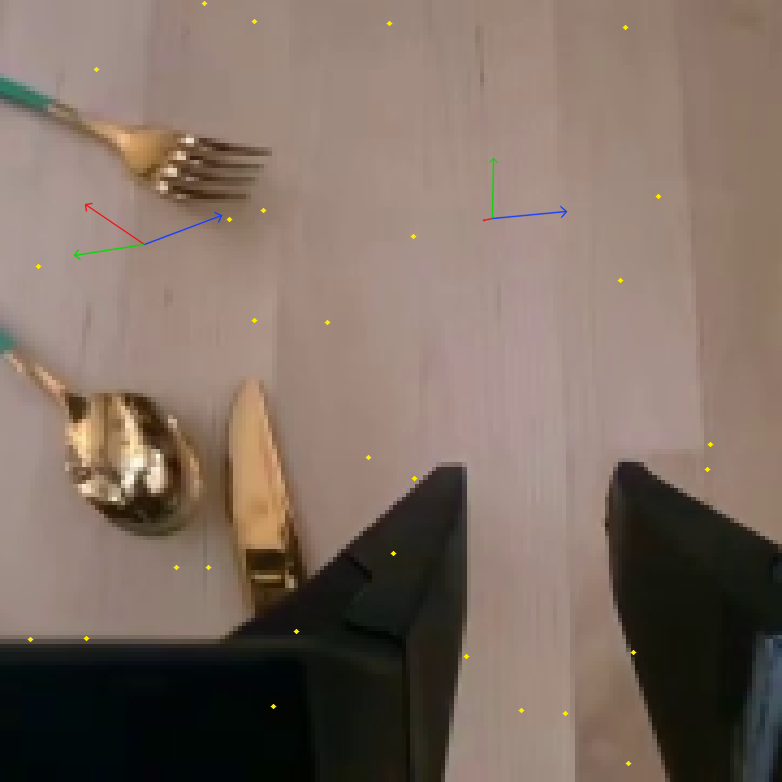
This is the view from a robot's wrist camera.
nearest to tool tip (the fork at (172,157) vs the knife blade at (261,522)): The knife blade.
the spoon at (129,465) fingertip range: 137 millimetres.
